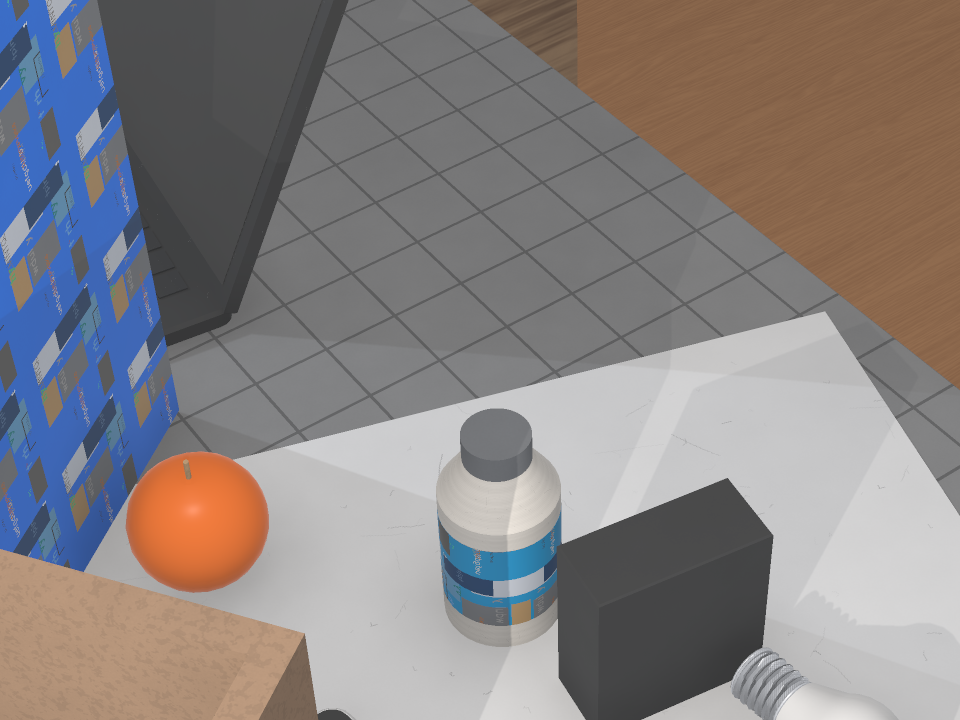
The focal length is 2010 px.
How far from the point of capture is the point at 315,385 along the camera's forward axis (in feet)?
3.322

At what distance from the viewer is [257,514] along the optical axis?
2.939 ft

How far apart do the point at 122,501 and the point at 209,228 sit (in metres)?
0.167

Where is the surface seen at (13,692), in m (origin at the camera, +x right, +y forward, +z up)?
(-0.158, 0.683, -0.113)

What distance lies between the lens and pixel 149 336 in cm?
95.0

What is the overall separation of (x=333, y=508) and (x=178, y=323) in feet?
0.481

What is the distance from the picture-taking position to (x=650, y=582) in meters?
0.798

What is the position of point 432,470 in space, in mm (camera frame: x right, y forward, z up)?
(-23, 967, -53)

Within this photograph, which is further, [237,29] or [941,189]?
[941,189]

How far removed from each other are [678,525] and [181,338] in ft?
1.077

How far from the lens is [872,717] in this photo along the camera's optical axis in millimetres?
800

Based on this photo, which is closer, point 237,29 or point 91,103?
point 91,103

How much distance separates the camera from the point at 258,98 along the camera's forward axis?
3.302ft

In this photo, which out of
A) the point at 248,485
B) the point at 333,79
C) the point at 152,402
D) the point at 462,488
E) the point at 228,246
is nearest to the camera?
the point at 462,488

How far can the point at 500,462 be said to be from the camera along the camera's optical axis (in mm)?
824

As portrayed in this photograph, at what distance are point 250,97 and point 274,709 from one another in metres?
0.472

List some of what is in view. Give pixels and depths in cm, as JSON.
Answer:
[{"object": "bottle", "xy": [499, 532], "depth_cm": 83.7}]

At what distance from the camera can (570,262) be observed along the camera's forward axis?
1.073 m
